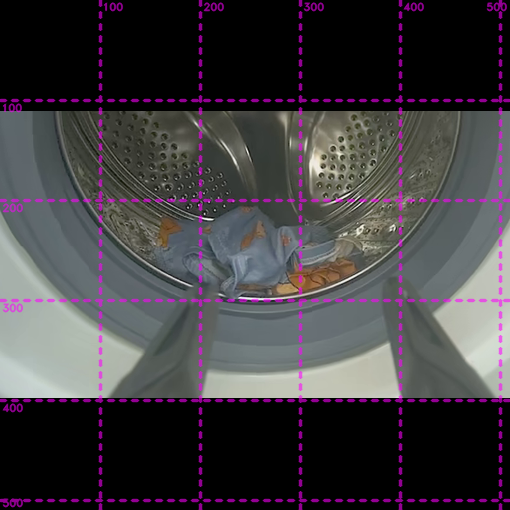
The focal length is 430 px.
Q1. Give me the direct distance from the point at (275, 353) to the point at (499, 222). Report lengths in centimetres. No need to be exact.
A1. 19 cm

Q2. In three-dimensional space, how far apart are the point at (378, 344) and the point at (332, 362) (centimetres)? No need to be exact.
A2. 4 cm

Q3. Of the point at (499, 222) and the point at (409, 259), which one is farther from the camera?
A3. the point at (409, 259)

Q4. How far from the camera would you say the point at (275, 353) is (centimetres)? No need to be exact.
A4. 33 cm

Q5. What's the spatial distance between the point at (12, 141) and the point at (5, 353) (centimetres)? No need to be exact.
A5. 15 cm

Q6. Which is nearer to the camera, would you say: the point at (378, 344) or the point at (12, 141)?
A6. the point at (12, 141)

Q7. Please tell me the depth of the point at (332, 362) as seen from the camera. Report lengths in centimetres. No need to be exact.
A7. 34 cm

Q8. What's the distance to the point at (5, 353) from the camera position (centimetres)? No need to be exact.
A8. 31 cm

